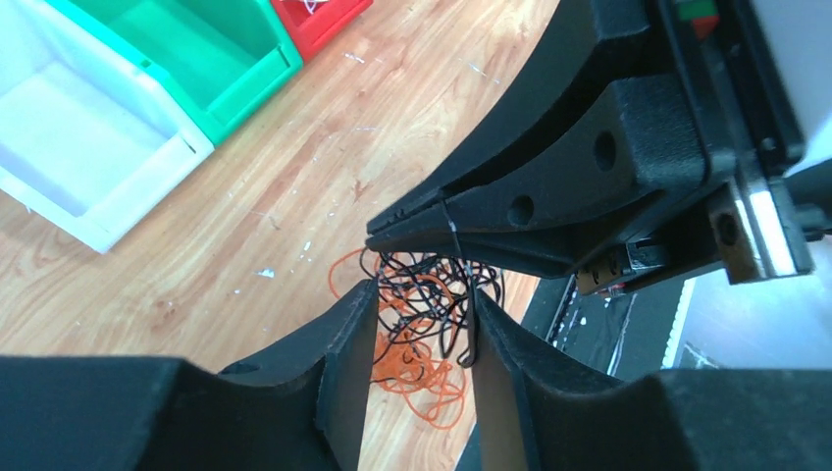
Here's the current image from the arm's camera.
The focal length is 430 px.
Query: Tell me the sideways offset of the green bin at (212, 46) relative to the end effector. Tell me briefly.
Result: For the green bin at (212, 46): 21.7 cm to the left.
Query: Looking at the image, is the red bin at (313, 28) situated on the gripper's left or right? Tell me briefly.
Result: The answer is left.
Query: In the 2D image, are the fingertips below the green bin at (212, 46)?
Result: Yes.
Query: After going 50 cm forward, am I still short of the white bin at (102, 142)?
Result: No
